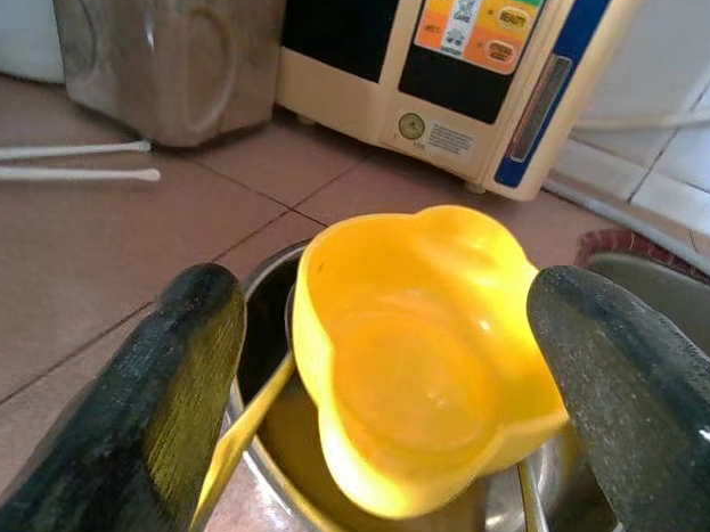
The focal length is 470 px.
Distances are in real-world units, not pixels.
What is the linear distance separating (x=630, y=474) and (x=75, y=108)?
0.373 metres

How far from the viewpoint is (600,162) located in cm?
44.3

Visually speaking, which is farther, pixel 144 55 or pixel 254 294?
pixel 144 55

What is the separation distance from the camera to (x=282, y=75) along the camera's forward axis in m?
0.349

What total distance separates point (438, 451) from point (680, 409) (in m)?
0.118

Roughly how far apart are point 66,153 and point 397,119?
0.701 feet

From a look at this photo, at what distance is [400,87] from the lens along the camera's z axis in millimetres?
317

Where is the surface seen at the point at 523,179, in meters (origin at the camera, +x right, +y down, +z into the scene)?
(0.119, -0.061, 0.321)

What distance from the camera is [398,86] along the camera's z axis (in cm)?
31.8

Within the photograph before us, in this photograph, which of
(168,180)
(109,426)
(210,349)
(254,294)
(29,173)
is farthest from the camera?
(168,180)

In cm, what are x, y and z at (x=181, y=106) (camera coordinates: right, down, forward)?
(-10.7, -9.9, 28.1)

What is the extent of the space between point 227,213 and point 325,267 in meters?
0.112

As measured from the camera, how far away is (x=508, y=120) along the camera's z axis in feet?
0.995

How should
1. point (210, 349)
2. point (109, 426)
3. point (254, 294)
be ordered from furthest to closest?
1. point (254, 294)
2. point (210, 349)
3. point (109, 426)

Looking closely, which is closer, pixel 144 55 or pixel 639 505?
pixel 639 505

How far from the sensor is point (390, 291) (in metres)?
0.215

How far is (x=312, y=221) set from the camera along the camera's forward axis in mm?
284

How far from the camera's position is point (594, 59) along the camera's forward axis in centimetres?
27.3

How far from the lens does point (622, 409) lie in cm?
7.0

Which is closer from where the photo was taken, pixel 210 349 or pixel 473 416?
pixel 210 349

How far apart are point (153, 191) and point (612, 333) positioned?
259mm

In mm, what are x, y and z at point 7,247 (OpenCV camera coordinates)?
(-160, -8, 210)

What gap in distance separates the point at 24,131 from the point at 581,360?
335 mm
